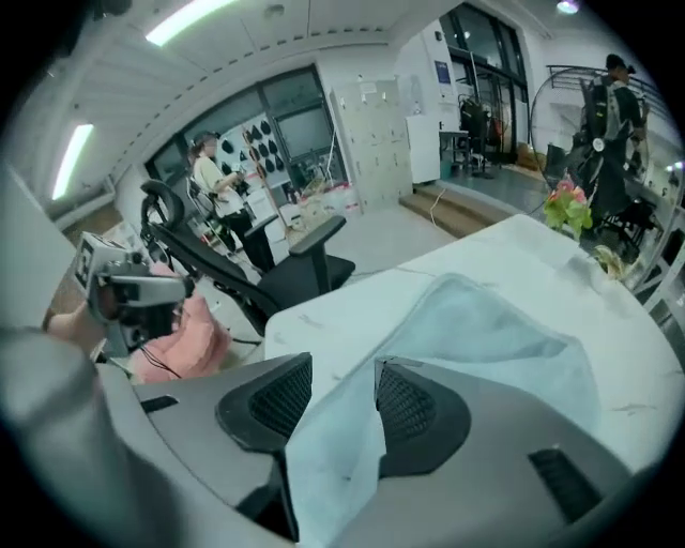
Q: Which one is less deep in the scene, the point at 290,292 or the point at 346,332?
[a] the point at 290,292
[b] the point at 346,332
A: [b]
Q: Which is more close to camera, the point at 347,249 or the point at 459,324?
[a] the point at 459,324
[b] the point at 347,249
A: [a]
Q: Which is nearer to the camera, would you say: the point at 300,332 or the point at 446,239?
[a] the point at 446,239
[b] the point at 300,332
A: [b]
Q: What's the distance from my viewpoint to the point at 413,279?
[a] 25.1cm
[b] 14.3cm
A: [a]
